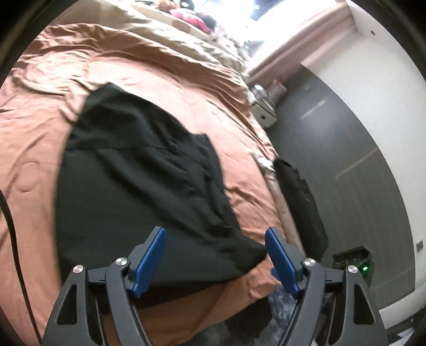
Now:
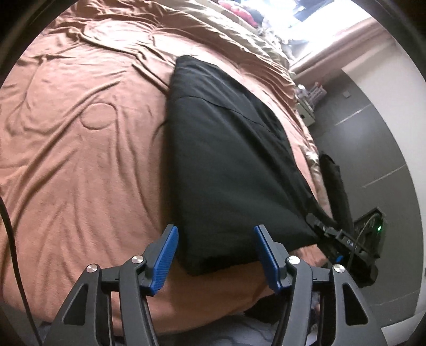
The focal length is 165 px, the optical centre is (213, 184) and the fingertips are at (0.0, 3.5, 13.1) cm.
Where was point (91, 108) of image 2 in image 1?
[22, 169]
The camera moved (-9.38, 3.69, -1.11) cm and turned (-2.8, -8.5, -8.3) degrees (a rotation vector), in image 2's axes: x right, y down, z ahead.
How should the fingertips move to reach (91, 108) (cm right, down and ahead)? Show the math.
Match in image 1: (22, 169)
Lens distortion: significant, but it mostly cancels in the depth
Without the rotation = (22, 169) rotated by (2.8, 8.5, 8.3) degrees = (74, 141)
Disparity in y = 141 - 108 = 33 px
Pixels from centre = 141 - 184 = -43 px
Depth = (focal length × move down - pixels from centre × move ahead) / disparity = (165 × 3.69 - (-43) × (-1.11)) / 33 = (608.85 - 47.73) / 33 = 561.12 / 33 = 17.0 cm
Right of the camera ≈ -17.8 cm
Down from the camera ≈ -11.0 cm
From the fingertips = (right, down, depth) - fingertips = (-17.8, -11.0, 17.0) - (0.0, 3.5, 13.1) = (-17.8, -14.5, 3.9) cm
Between the fingers? no
